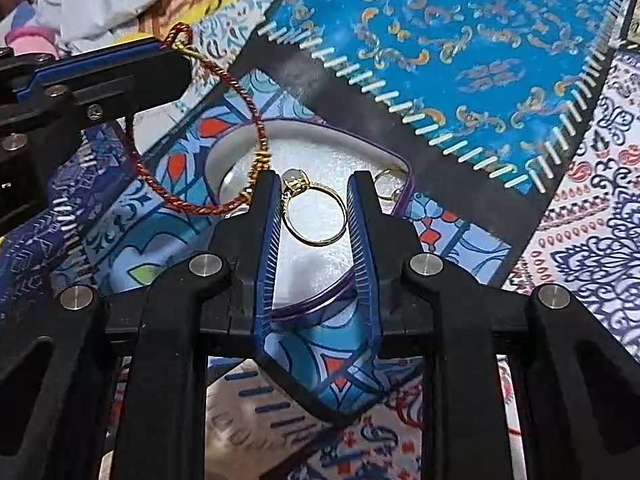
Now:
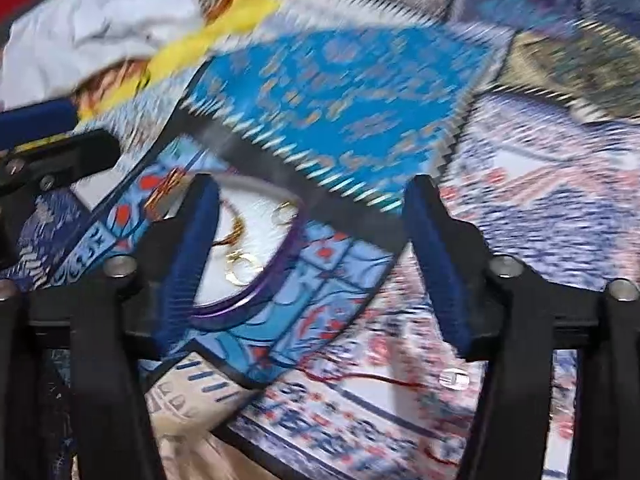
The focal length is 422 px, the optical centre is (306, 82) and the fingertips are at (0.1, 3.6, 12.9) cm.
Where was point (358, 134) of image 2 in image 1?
[476, 83]
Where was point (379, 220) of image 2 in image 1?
[497, 200]
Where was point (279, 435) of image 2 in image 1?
out of view
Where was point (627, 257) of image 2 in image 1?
out of view
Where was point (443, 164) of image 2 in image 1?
[575, 133]
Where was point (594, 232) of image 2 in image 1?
out of view
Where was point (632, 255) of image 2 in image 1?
out of view
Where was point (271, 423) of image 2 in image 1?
[344, 479]
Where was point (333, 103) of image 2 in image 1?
[447, 42]
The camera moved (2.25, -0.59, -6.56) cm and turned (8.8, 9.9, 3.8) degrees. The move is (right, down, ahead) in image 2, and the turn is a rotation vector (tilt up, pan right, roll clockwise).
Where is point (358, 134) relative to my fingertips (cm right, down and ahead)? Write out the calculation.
In image 1: (476, 83)
Lens distortion: too large to triangulate
Depth ≈ 32.3 cm
Right of the camera = (x - centre x) * depth / focal length = (358 - 306) * 32.3 / 422 = 4.0 cm
Down from the camera = (y - centre y) * depth / focal length = (134 - 82) * 32.3 / 422 = 4.0 cm
From the fingertips = (right, down, depth) - fingertips = (4.0, 4.0, 32.3) - (0.1, 3.6, 12.9) = (3.9, 0.4, 19.4) cm
If I closed now, would that point be between the fingertips? no
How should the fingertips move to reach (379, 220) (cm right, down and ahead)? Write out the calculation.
In image 1: (497, 200)
Lens distortion: too large to triangulate
Depth ≈ 26.6 cm
Right of the camera ≈ 4.8 cm
Down from the camera ≈ 9.2 cm
From the fingertips = (right, down, depth) - fingertips = (4.8, 9.2, 26.6) - (0.1, 3.6, 12.9) = (4.7, 5.6, 13.7) cm
If I closed now, would that point be between the fingertips? no
